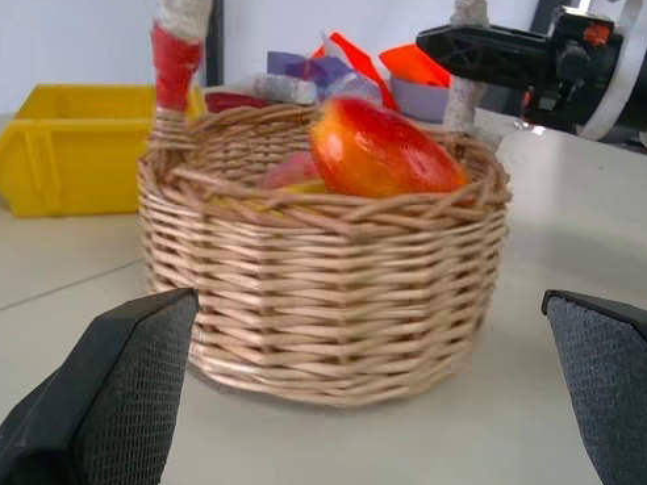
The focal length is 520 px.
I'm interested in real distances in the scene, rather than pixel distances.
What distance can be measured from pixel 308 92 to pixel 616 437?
670mm

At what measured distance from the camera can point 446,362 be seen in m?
0.255

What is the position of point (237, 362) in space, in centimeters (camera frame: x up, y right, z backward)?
(-5.5, -3.9, -23.2)

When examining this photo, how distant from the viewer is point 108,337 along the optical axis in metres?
0.072

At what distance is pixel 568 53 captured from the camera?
27.0cm

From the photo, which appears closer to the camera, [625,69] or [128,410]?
[128,410]

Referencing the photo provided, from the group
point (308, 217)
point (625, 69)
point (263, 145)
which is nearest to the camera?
point (308, 217)

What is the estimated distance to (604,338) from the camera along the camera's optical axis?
83 millimetres

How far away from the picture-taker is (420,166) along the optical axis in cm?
24.2

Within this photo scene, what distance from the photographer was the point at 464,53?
11.75 inches

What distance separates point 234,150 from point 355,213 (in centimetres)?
16.4

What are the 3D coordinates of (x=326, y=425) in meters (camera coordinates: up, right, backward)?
(-0.085, 0.001, -0.235)

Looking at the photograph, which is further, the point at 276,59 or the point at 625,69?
the point at 276,59

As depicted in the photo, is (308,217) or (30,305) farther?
(30,305)

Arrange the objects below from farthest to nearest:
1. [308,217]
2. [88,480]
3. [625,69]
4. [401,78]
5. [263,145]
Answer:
1. [401,78]
2. [263,145]
3. [625,69]
4. [308,217]
5. [88,480]

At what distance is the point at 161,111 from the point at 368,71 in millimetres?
555

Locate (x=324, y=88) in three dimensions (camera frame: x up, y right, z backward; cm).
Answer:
(20.7, 0.0, -70.8)

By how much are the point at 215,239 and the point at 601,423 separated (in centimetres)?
16.5

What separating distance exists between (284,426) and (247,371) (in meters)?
0.032

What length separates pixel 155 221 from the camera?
24.1cm

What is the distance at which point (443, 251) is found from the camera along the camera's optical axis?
0.729ft

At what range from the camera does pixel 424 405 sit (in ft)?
0.821
